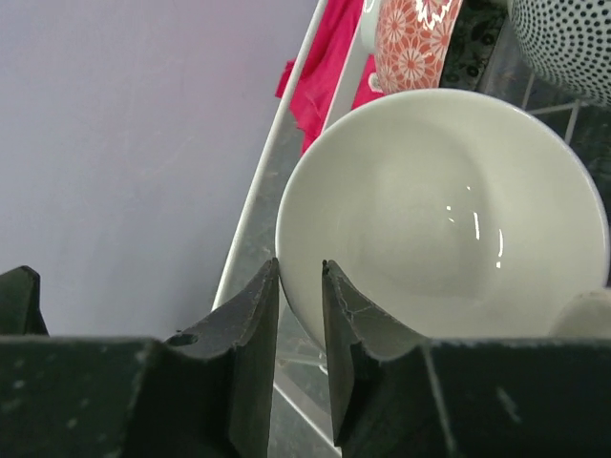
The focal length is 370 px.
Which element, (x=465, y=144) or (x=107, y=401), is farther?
(x=465, y=144)

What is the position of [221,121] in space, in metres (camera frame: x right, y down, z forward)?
(-0.138, -0.180, 0.616)

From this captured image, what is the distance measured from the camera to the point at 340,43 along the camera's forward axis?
1.524 ft

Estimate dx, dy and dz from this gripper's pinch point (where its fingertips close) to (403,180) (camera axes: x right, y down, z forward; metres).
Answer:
(0.047, -0.040, 0.023)

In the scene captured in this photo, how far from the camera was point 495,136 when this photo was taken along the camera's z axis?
0.148m

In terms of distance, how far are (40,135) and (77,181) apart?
0.075m

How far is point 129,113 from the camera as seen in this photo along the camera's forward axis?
0.555 meters

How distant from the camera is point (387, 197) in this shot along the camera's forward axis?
0.176m

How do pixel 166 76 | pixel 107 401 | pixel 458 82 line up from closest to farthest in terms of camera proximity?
pixel 107 401, pixel 458 82, pixel 166 76

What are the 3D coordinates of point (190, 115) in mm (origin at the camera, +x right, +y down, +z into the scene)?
(-184, -183, 594)

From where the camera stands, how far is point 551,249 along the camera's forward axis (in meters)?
0.147

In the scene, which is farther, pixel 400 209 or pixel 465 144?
pixel 400 209

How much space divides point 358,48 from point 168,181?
0.448m

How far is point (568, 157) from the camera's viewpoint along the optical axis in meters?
0.136

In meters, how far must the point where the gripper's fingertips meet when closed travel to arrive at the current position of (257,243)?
0.367

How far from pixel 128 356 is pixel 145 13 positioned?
63.2 cm

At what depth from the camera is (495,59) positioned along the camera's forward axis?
0.887 ft

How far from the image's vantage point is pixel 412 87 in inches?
6.54

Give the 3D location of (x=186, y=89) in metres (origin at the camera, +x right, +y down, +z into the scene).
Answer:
(-0.186, -0.221, 0.582)

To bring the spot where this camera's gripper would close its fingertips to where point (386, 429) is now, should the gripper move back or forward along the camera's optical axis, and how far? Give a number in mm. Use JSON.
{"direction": "back", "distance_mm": 97}

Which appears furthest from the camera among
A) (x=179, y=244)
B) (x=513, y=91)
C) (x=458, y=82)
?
(x=179, y=244)

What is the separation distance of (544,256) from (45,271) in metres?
0.637

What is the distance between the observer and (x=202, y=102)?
597 millimetres

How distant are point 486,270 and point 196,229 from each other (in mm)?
545

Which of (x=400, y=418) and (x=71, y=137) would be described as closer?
(x=400, y=418)

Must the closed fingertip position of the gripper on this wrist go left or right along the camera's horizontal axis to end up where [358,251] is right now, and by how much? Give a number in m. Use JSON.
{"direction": "right", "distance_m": 0.027}

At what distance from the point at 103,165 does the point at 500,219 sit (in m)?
0.561
